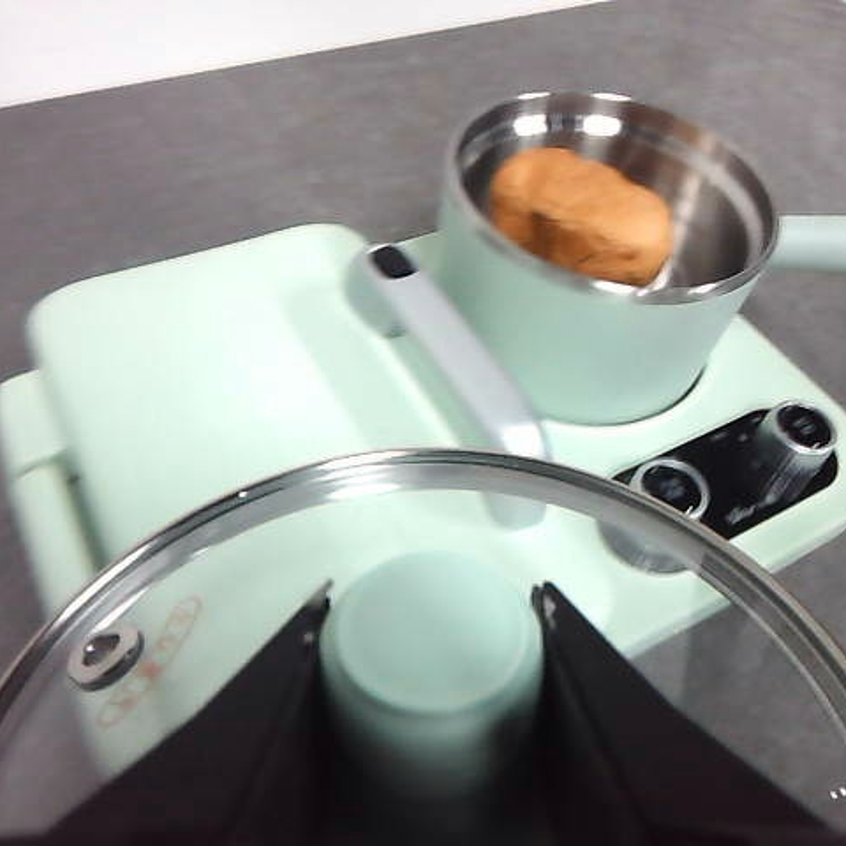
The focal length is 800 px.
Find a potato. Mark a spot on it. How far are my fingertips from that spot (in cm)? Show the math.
Where the fingertips would meet: pixel (432, 585), depth ≈ 13.3 cm
Potato: pixel (578, 212), depth ≈ 37.8 cm
Forward = object depth − fingertip depth = 37.8 − 13.3 = 24.5 cm
Right of the fingertips ≈ 6.9 cm
Down from the fingertips ≈ -12.7 cm
Total distance = √(forward² + right² + down²) = √(24.5² + 6.9² + (-12.7)²) = 28.4 cm
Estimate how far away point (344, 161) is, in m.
0.604
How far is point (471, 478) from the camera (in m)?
0.193
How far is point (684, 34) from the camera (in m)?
0.809
